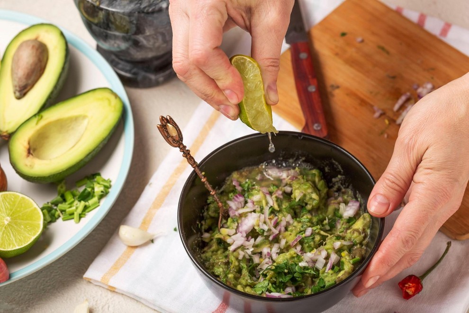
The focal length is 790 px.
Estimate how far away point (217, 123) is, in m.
0.699
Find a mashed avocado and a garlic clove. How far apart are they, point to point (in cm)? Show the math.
Mashed avocado: pixel (284, 232), depth ≈ 57.8 cm
Garlic clove: pixel (134, 235), depth ≈ 62.7 cm
Gap in the image plane ≈ 11.7 cm
Depth gap = 62.7 - 57.8 = 4.9 cm
Total distance = √(gap in the image plane² + depth gap²) = √(11.7² + 4.9²) = 12.7 cm
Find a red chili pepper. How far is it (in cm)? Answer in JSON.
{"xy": [416, 281], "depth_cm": 58.9}
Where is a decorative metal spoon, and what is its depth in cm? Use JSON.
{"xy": [177, 142], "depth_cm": 55.8}
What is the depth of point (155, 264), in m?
0.629
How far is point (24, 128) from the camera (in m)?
0.654
